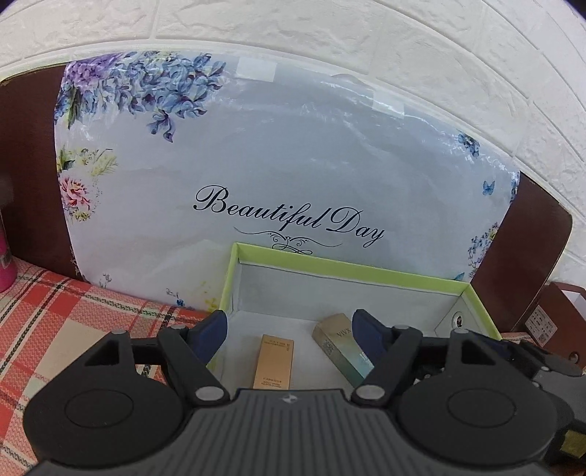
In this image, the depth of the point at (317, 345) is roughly 28.0 centimetres.
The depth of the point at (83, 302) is 24.1 centimetres.
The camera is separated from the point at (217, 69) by 16.8 centimetres.
